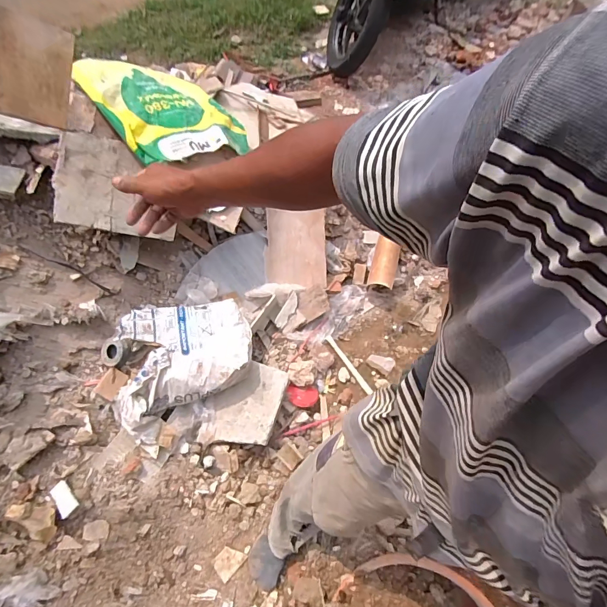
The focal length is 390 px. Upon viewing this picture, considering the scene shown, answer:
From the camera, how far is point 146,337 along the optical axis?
1.068 meters

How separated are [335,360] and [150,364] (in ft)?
1.931

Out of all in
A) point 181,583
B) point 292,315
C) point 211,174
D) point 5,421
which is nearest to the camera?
point 211,174

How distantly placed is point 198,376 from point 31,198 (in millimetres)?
637

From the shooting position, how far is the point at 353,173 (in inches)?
12.29

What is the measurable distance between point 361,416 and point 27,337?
0.934 metres

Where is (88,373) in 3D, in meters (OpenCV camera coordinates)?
(-0.601, 0.196, 1.079)

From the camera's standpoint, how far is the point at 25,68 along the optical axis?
0.710m

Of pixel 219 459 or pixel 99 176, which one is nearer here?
pixel 99 176

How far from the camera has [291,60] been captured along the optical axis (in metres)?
1.871

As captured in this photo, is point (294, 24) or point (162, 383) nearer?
point (162, 383)

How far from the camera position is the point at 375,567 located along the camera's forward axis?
929 mm

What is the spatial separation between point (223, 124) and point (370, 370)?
91.2 cm

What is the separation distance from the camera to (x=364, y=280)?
144.0cm

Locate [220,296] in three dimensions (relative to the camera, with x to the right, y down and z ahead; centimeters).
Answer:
(-27.2, -2.4, 127.1)

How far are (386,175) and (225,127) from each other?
1032 mm

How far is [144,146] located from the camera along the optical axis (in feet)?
3.394

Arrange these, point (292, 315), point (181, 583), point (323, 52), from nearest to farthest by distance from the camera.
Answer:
point (181, 583)
point (292, 315)
point (323, 52)

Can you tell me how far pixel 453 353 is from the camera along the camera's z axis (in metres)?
0.281

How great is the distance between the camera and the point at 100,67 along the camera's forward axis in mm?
1051

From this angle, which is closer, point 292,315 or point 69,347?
point 69,347

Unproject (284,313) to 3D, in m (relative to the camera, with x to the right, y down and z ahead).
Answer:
(-0.066, 0.033, 1.316)

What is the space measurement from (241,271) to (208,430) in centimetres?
51.0
